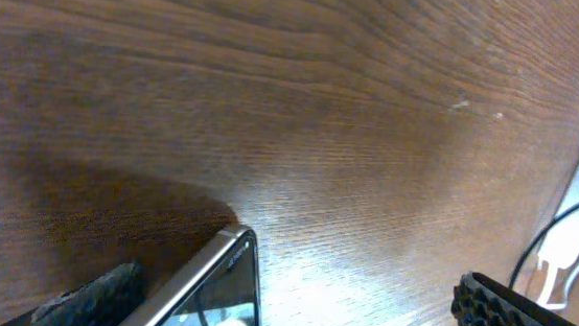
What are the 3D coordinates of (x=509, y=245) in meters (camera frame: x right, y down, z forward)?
(0.200, 0.074, 0.295)

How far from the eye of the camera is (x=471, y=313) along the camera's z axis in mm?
88

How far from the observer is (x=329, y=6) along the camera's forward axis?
10.6 cm

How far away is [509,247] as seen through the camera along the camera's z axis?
297 millimetres

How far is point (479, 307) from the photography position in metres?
0.085

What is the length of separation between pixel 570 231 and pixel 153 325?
0.432 m

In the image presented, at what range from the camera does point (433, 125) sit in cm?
16.1

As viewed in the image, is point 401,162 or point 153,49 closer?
point 153,49

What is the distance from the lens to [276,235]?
0.126 metres

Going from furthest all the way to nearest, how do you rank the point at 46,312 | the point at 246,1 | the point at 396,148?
the point at 396,148 > the point at 246,1 > the point at 46,312

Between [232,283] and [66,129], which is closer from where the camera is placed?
[66,129]

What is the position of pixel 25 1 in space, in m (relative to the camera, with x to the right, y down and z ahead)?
(-0.051, -0.031, 0.068)

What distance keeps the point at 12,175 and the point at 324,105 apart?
8.7 cm

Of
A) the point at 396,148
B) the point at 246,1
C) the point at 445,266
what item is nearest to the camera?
the point at 246,1

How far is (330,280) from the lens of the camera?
15.5 centimetres

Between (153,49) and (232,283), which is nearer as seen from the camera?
(153,49)

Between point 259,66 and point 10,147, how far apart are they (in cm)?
6.2

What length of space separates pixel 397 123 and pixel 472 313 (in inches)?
3.18

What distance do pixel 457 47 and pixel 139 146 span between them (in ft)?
0.456

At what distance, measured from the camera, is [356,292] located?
172 millimetres

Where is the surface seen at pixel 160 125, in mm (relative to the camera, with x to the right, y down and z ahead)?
(-33, -10, 90)

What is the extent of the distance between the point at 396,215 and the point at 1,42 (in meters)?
0.157

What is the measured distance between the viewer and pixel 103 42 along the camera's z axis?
0.253 feet
